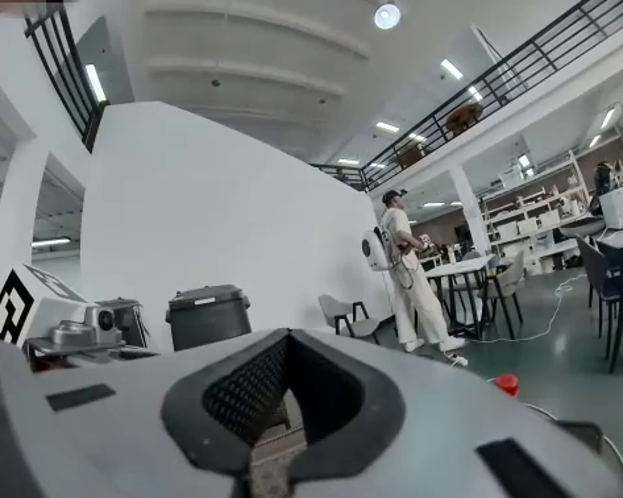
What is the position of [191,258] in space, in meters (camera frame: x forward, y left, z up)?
(1.664, 1.108, -0.110)

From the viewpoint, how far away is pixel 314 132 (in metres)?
5.980

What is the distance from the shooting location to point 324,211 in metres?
2.568

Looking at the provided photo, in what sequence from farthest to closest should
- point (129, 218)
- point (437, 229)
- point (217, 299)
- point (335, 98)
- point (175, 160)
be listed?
point (437, 229)
point (335, 98)
point (175, 160)
point (129, 218)
point (217, 299)

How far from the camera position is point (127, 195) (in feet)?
4.609

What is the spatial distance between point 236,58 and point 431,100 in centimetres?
580.1

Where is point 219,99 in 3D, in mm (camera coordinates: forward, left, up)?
(3899, 2299, 3779)

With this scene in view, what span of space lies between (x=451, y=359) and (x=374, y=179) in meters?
5.059

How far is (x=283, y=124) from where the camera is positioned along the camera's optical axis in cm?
531.1

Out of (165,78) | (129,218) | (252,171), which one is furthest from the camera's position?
(165,78)

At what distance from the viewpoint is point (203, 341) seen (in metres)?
1.105

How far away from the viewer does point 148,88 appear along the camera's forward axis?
2.673 metres

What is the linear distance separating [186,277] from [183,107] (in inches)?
191.84

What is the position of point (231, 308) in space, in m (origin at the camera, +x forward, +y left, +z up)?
(1.238, 0.523, -0.405)

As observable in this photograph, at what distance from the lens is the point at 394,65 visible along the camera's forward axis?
3.514 meters

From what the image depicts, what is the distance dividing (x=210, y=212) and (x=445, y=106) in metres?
4.597

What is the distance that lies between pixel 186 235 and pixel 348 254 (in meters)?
1.942

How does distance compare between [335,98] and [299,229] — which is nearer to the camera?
[299,229]

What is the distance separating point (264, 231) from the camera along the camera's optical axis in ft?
6.848

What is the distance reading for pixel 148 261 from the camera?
4.765 feet

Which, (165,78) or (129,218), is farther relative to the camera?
(165,78)

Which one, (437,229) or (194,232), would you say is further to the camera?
(437,229)

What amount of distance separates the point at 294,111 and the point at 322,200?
13.711 feet
